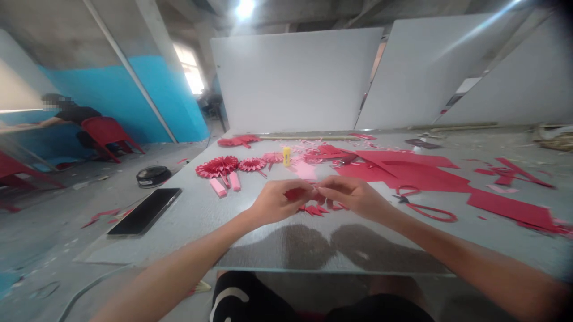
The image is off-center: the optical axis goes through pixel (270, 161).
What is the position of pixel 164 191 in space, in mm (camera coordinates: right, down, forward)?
(-334, 126, 447)

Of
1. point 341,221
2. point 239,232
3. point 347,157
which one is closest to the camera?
point 239,232

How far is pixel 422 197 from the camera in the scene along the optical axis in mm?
365

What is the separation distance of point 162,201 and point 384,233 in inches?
22.92

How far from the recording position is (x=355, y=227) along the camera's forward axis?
0.294 meters

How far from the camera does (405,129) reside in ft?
3.118

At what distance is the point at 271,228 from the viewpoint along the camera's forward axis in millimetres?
301

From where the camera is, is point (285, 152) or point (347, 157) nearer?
point (285, 152)

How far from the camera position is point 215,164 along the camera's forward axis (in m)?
0.518

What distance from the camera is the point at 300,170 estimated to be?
50.5 cm

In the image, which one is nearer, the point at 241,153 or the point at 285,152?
the point at 285,152

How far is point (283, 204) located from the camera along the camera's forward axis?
0.225m

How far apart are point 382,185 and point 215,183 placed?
0.492 metres

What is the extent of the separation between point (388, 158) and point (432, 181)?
157 mm

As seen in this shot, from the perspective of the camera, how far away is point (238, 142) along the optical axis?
78.9 cm

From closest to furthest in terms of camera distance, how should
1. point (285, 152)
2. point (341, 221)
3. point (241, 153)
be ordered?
point (341, 221) < point (285, 152) < point (241, 153)

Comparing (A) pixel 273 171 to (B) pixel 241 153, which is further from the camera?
(B) pixel 241 153

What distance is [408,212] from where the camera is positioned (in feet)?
1.054

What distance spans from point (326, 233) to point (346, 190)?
0.411ft

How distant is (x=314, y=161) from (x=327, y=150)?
0.136 meters

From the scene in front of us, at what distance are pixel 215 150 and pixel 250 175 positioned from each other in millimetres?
341

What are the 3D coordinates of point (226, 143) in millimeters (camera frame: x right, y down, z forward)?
(-239, -126, 774)

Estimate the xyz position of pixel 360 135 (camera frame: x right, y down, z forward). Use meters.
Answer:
(0.525, -0.198, 0.831)
